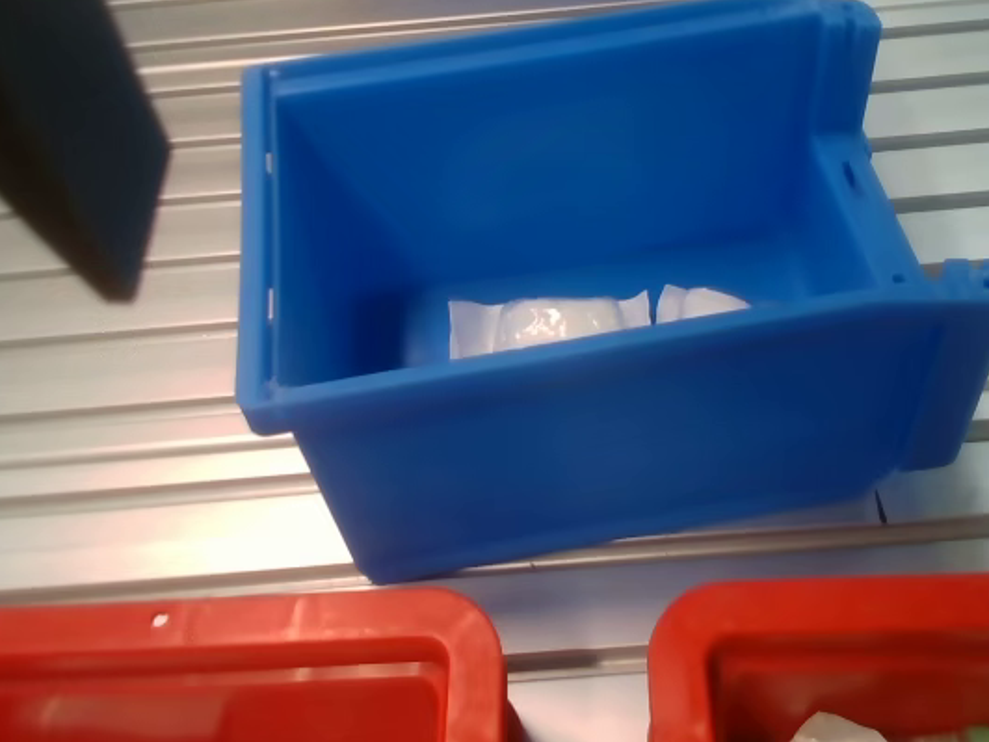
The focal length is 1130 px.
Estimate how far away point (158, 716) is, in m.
0.35
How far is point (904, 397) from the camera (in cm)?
37.2
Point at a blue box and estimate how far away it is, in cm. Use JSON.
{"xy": [623, 153], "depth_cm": 45.4}
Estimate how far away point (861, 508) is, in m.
0.42
